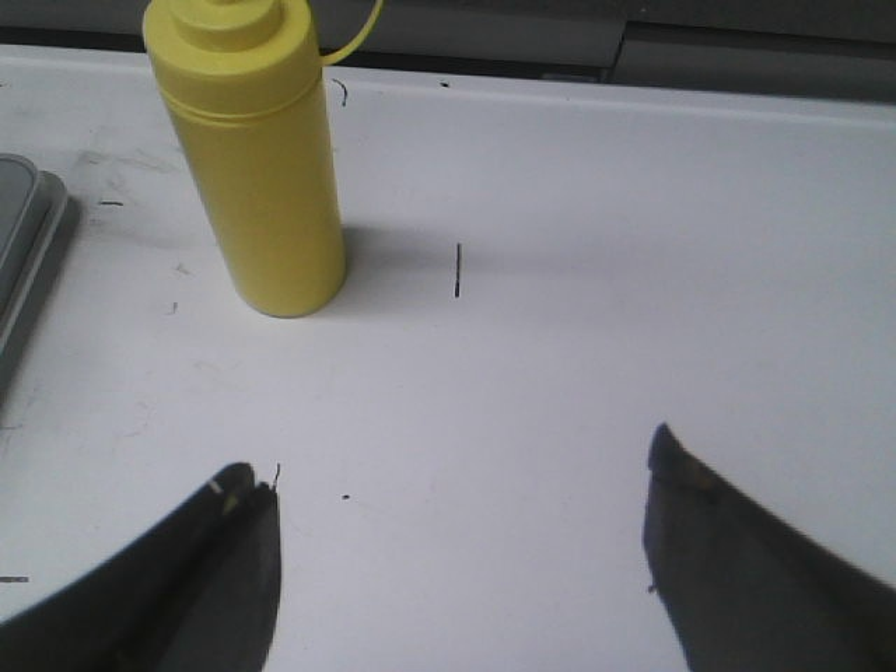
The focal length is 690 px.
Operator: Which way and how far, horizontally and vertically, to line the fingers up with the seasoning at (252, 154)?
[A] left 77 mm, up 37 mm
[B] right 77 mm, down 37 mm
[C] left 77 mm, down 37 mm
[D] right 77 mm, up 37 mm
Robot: A
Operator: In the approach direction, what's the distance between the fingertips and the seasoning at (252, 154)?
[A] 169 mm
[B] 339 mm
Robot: A
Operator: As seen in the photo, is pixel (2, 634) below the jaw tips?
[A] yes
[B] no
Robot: A
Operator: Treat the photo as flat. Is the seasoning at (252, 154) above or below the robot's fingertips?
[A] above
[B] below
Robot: A
